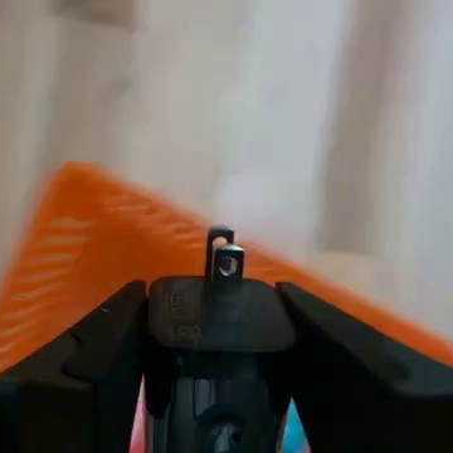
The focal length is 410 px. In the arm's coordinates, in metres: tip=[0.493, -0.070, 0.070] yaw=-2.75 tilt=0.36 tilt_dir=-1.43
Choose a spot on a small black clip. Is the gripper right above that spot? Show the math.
Small black clip: pixel (219, 321)
Going straight down, the gripper lands at: (212, 298)
Error right in the picture ≈ -0.004 m
Error up in the picture ≈ 0.001 m
Picture right, in the arm's axes = (cos(yaw), sin(yaw)) = (cos(-2.75), sin(-2.75)) = (-0.924, -0.382)
Picture up, in the arm's axes = (-sin(yaw), cos(yaw)) = (0.382, -0.924)
Move = error right · picture right + error up · picture up = -0.004 · (-0.924, -0.382) + 0.001 · (0.382, -0.924) = (0.004, 0.001) m
Target = tip + move = (0.493, -0.070) + (0.004, 0.001) = (0.497, -0.069) m
Length of the move = √(0.004² + 0.001²) = 0.004 m
Lined up (within 0.02 m)? 0.004 < 0.02, so yes
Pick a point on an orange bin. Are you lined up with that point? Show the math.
Orange bin: pixel (72, 271)
Going straight down, the gripper lands at: (212, 298)
Error right in the picture ≈ -0.048 m
Error up in the picture ≈ -0.001 m
Picture right, in the arm's axes = (cos(yaw), sin(yaw)) = (cos(-2.75), sin(-2.75)) = (-0.924, -0.382)
Picture up, in the arm's axes = (-sin(yaw), cos(yaw)) = (0.382, -0.924)
Move = error right · picture right + error up · picture up = -0.048 · (-0.924, -0.382) + (-0.001) · (0.382, -0.924) = (0.044, 0.019) m
Target = tip + move = (0.493, -0.070) + (0.044, 0.019) = (0.537, -0.051) m
Length of the move = √(0.044² + 0.019²) = 0.048 m
Lined up (within 0.02 m)? 0.048 ≥ 0.02, so no
